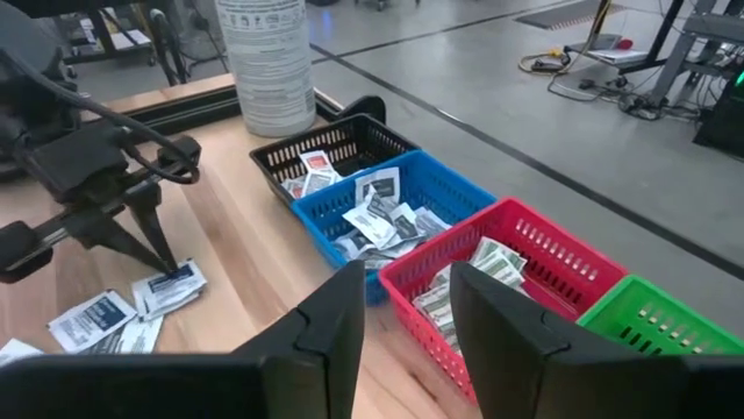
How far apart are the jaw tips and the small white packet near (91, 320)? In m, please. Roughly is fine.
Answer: 0.32
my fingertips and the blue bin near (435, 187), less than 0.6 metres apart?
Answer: yes
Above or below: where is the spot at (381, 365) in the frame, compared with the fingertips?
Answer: below
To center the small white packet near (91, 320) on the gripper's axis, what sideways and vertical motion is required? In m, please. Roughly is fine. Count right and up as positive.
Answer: (-0.24, -0.14)
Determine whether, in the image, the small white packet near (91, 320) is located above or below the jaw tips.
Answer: below
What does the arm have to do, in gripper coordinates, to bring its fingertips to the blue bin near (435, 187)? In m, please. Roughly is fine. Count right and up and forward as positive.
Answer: (0.05, -0.06, 0.28)
